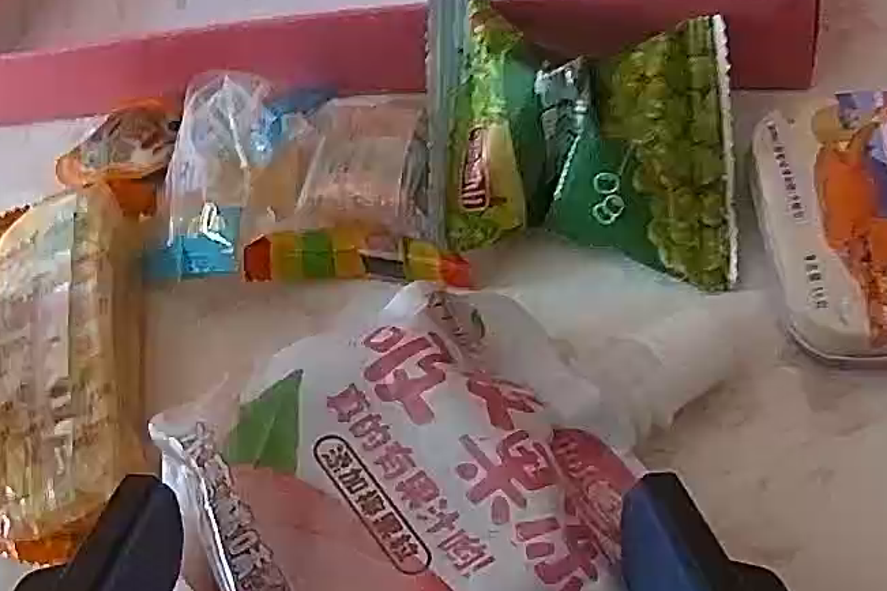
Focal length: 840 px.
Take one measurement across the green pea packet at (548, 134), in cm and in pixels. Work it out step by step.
Physical span ≈ 6.3 cm
Edges: (429, 122), (733, 154)
Span in pixels = √((733 − 429)² + (154 − 122)²) = 306 px
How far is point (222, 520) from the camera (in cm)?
12.3
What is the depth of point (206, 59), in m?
0.215
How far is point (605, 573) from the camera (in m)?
0.112
